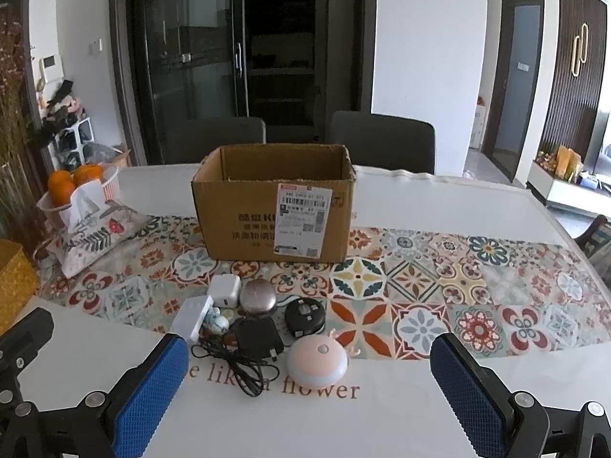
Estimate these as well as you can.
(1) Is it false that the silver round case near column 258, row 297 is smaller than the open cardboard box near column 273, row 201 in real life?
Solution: no
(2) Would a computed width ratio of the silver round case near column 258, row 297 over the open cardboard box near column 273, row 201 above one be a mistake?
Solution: yes
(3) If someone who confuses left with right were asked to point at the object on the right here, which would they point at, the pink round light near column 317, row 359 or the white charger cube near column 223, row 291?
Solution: the white charger cube
